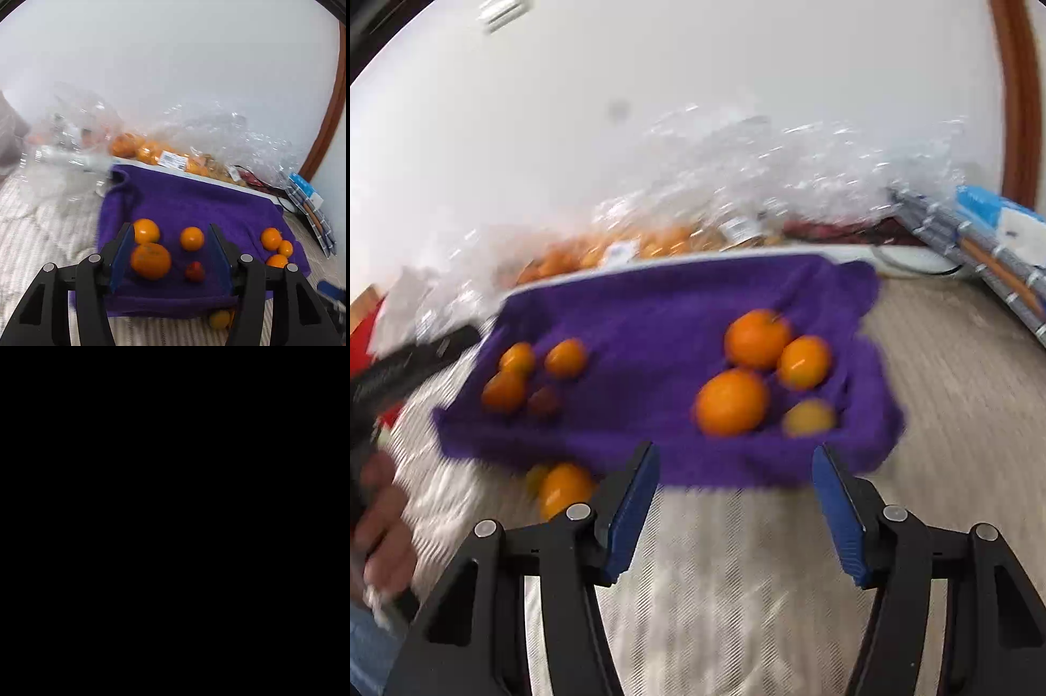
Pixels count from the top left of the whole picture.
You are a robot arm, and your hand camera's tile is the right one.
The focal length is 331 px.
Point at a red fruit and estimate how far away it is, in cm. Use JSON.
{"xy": [544, 400], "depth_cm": 21.7}
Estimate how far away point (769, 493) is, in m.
0.175
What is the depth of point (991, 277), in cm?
23.4
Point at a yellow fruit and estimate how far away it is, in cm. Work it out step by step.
Location: (809, 418)
Endpoints: (782, 425), (833, 411)
Size in the image = √((833 − 782)² + (425 − 411)²) = 53 px
True size ≈ 3.0 cm
Depth = focal length × true size / size in the image = 331 × 3.0 / 53 = 18.7 cm
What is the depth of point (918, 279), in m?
0.315
